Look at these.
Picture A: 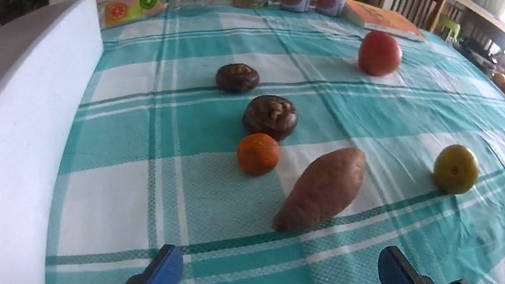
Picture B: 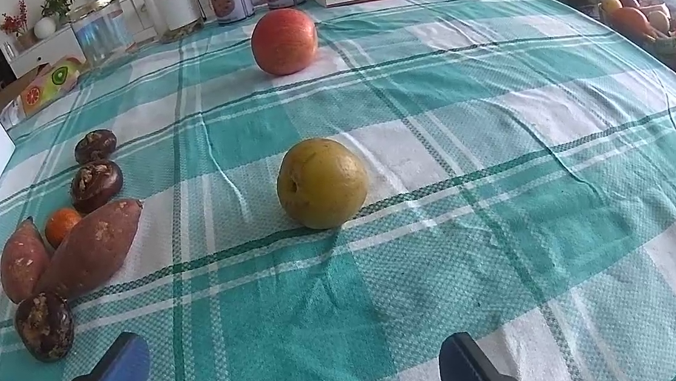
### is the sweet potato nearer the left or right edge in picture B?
Left

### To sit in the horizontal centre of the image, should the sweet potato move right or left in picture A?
Left

